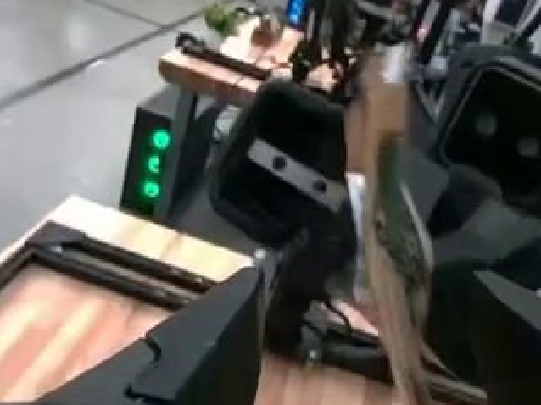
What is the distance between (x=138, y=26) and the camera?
4.383 meters

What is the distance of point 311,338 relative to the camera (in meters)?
0.772

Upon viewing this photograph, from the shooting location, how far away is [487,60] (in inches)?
8.10

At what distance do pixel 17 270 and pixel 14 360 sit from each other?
15.4 cm

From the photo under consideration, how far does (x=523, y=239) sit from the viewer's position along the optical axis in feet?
0.579

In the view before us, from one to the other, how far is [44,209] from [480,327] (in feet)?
7.887

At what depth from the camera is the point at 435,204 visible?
0.185 m

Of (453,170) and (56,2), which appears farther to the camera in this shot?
(56,2)

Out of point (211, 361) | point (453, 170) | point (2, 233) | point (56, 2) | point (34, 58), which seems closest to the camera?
point (211, 361)

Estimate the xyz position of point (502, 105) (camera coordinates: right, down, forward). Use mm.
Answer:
(92, -38, 208)

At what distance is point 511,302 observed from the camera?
8.8cm

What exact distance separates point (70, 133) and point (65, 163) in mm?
327

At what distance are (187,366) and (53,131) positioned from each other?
9.949 feet

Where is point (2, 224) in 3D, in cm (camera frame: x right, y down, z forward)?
(-99.4, 8.3, 216.1)

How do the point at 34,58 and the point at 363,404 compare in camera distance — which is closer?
the point at 363,404

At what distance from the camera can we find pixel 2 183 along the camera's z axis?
238.1cm

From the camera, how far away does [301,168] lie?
8.87 inches
